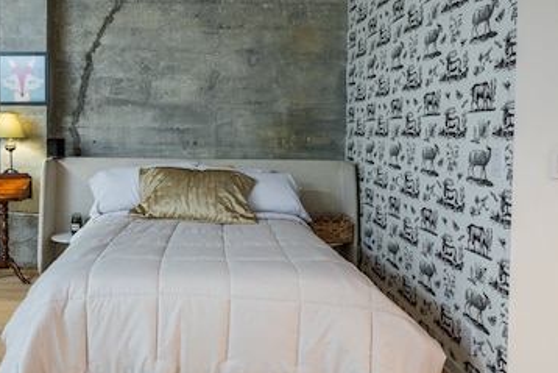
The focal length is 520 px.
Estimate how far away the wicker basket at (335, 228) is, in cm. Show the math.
Edges: (309, 225), (354, 225)
Physical size ≈ 32.6 cm
Apparent size = 354 − 309 = 45 px
Distance from the camera = focal length × physical size ÷ apparent size = 520 × 32.6 ÷ 45 = 376.7 cm
